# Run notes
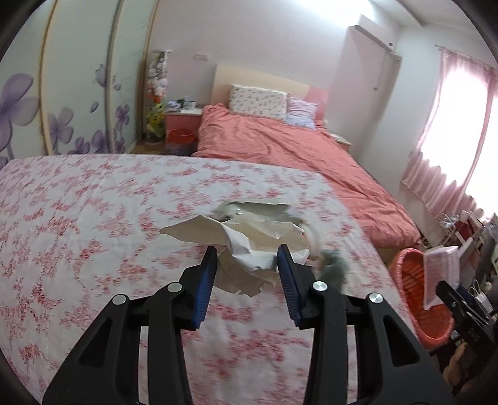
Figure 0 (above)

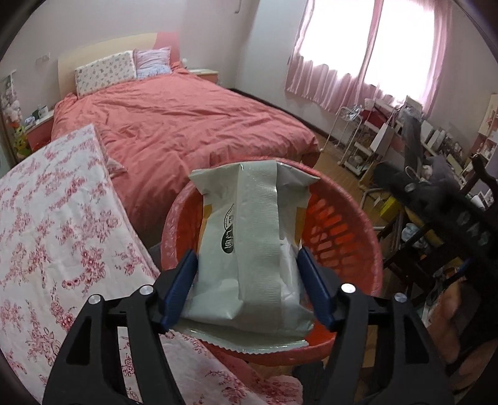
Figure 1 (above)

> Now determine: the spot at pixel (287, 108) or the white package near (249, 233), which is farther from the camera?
spot at pixel (287, 108)
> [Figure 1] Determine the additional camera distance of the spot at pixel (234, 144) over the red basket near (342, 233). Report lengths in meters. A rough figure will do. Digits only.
0.5
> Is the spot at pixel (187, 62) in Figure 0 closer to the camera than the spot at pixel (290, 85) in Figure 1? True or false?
true
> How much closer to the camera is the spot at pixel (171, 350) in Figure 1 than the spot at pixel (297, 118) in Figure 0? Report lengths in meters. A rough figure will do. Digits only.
2.0
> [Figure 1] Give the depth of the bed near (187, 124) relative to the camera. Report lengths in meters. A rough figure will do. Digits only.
0.8
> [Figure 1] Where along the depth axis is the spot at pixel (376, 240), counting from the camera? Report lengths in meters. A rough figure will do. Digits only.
0.2
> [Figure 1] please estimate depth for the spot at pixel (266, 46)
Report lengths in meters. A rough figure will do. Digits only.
2.0
